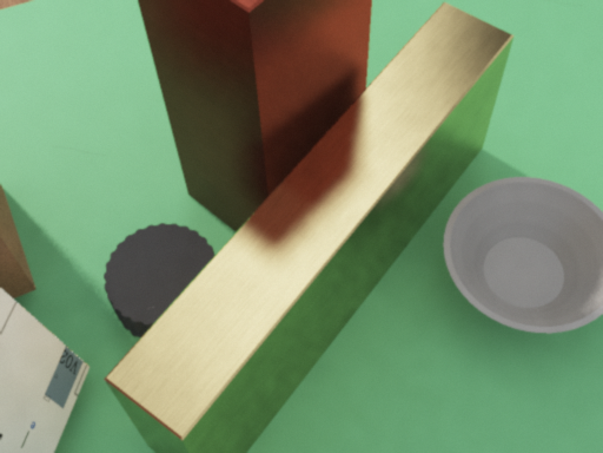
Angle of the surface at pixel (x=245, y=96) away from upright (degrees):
0 deg
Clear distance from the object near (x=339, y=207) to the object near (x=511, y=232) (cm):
1.4 cm
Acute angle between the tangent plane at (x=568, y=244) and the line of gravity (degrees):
43 deg
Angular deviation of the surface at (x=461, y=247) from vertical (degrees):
42 deg
